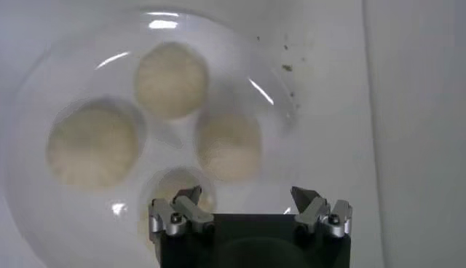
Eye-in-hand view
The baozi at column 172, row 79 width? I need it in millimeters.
around 82 mm
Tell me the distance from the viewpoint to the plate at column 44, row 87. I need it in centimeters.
around 23.2 cm
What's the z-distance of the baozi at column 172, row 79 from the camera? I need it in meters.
around 0.277 m
